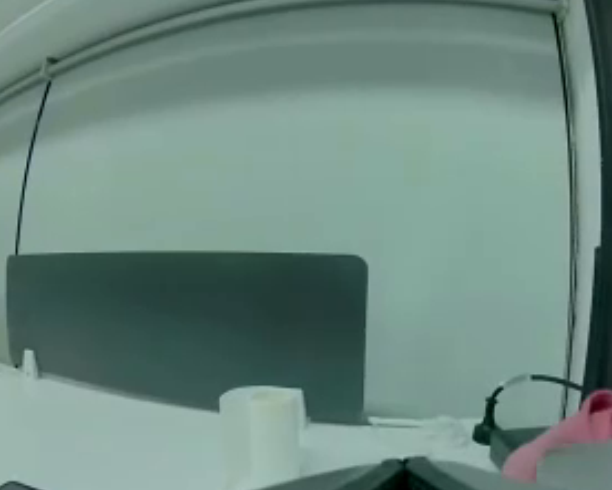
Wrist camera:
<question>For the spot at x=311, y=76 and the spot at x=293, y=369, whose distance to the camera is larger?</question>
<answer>That would be the spot at x=311, y=76.</answer>
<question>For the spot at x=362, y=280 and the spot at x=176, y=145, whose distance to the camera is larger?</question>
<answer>That would be the spot at x=176, y=145.</answer>
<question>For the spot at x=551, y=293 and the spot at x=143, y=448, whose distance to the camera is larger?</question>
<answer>That would be the spot at x=551, y=293.</answer>
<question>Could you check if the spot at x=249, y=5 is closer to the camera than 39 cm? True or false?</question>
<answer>false</answer>
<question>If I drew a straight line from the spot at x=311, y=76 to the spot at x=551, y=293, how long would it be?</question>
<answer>Around 77 cm.</answer>
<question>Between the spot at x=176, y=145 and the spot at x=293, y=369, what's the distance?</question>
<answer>Approximately 70 cm.</answer>
